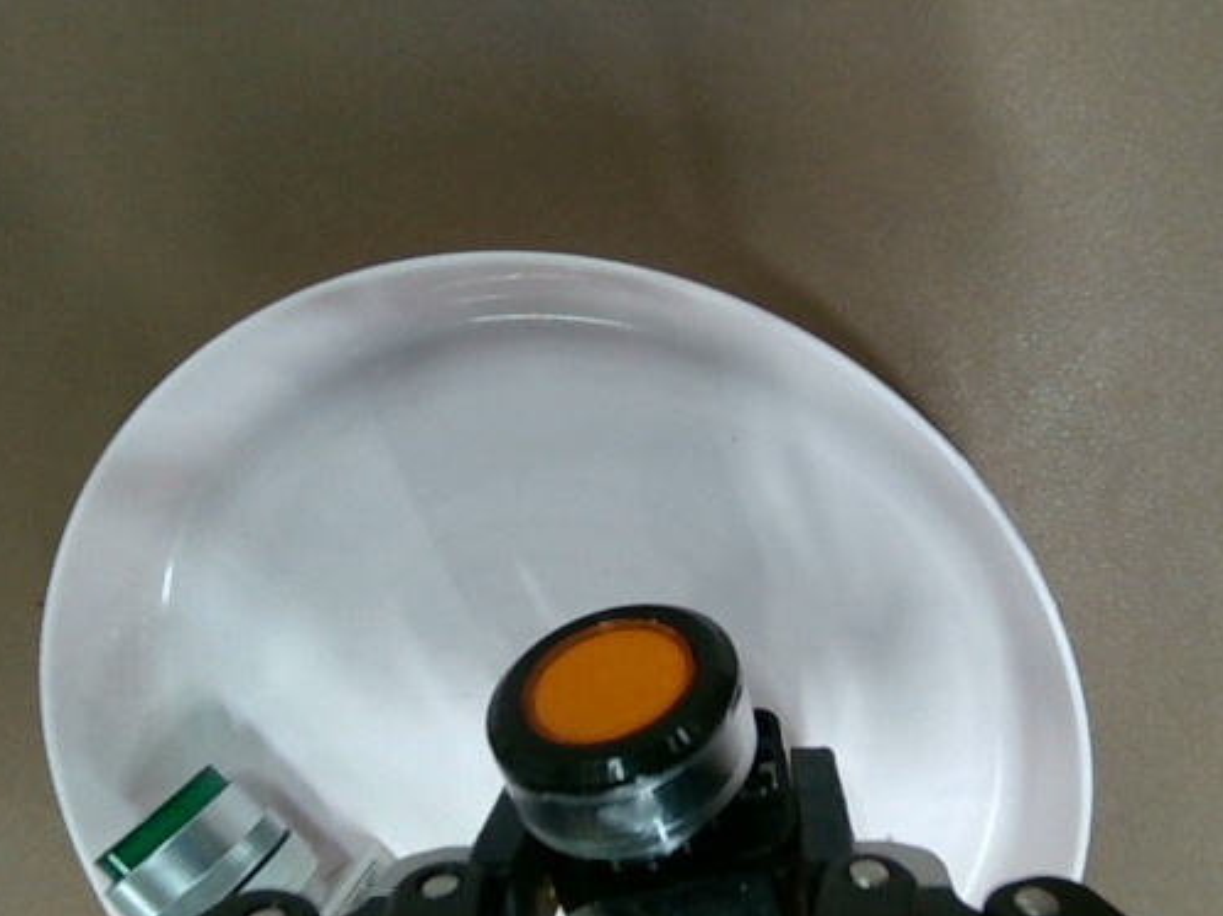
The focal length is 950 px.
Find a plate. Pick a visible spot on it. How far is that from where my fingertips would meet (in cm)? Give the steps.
Where the fingertips would meet: at (674, 799), depth ~ 16.4 cm
Plate: at (433, 460), depth ~ 16.8 cm
Forward = object depth - fingertip depth = 16.8 - 16.4 = 0.4 cm
Right of the fingertips ~ -4.3 cm
Down from the fingertips ~ -5.8 cm
Straight-line distance = sqrt(forward**2 + right**2 + down**2) = sqrt(0.4**2 + (-4.3)**2 + (-5.8)**2) = 7.2 cm
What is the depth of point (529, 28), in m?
0.15
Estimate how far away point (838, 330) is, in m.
0.16
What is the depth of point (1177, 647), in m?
0.17
